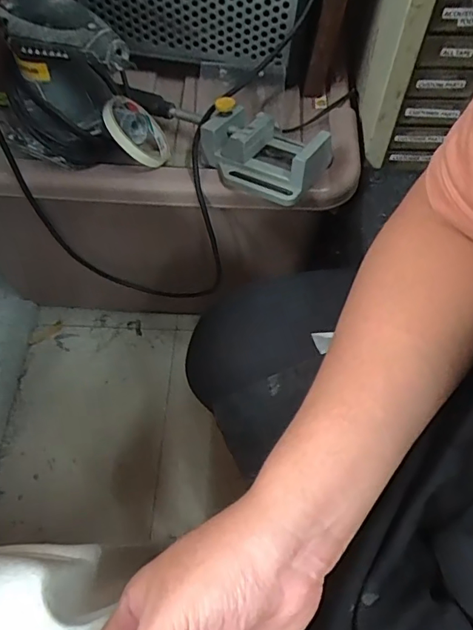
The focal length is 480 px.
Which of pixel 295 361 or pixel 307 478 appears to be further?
pixel 295 361

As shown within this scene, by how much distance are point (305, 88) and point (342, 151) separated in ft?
0.38

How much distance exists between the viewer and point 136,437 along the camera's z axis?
2.662ft

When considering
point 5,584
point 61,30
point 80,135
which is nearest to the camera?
point 5,584

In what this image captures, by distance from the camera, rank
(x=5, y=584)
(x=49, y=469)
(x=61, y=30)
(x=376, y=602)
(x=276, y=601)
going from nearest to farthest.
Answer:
(x=276, y=601), (x=5, y=584), (x=376, y=602), (x=61, y=30), (x=49, y=469)

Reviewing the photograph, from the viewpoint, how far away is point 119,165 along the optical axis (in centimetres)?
57.4

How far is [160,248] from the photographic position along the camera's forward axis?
70.9cm

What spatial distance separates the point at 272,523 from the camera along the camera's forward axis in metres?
0.26

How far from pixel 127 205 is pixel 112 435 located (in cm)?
41.1

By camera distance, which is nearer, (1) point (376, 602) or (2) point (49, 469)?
(1) point (376, 602)

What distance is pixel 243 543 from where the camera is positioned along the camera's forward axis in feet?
0.81

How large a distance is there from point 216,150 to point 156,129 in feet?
0.28

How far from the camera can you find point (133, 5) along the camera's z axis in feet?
1.98

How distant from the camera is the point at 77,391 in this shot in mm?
845

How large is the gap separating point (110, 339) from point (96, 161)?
0.40m

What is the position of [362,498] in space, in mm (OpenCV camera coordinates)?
(74, 108, 282)

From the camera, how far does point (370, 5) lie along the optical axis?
1.922 feet

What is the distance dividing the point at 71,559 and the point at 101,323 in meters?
0.58

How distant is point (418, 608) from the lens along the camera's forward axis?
0.34 m

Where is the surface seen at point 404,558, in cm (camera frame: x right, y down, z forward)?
(12.0, 17.4, 34.6)

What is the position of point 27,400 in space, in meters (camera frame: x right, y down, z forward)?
(-0.356, 0.145, 0.823)

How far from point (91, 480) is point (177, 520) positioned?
0.517ft

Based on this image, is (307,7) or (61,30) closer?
(61,30)
